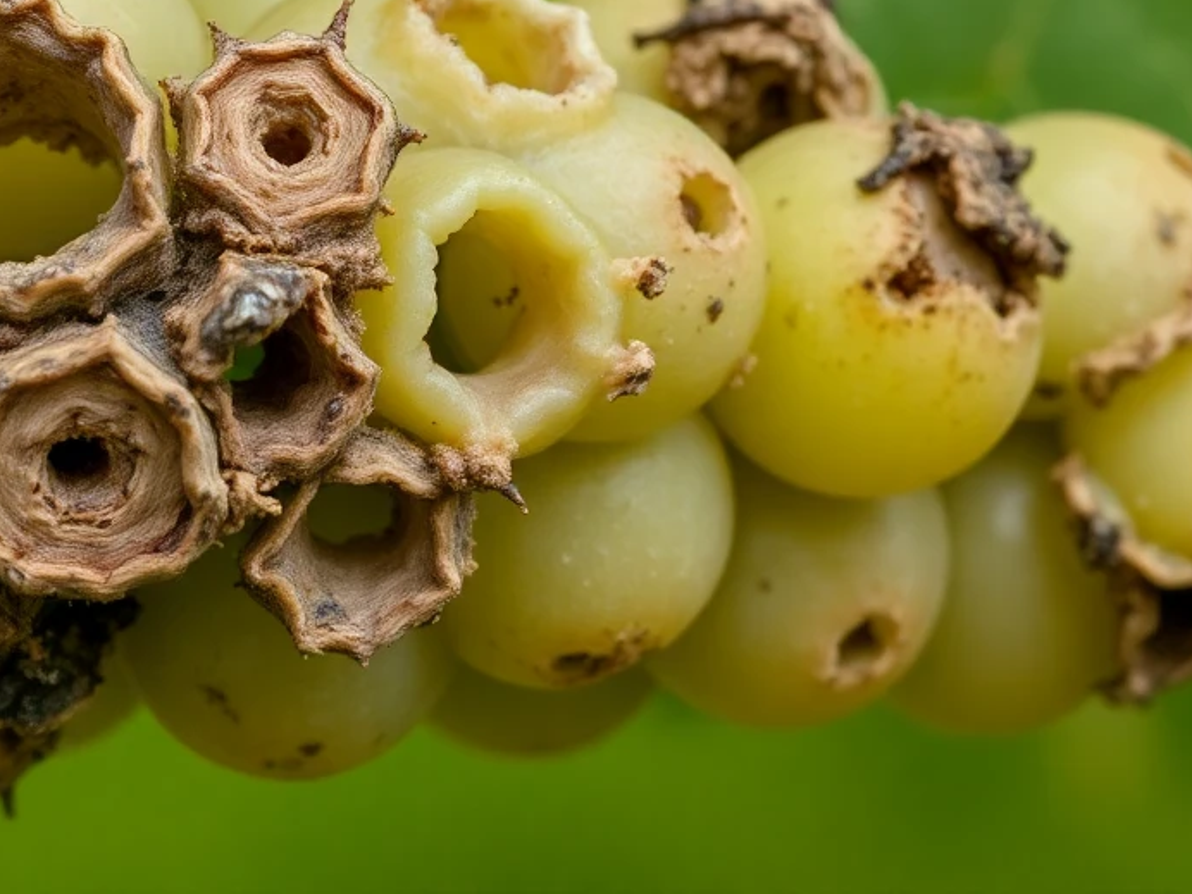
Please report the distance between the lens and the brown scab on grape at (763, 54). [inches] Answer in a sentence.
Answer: From where the picture was taken, the brown scab on grape at (763, 54) is about 7.1 in away.
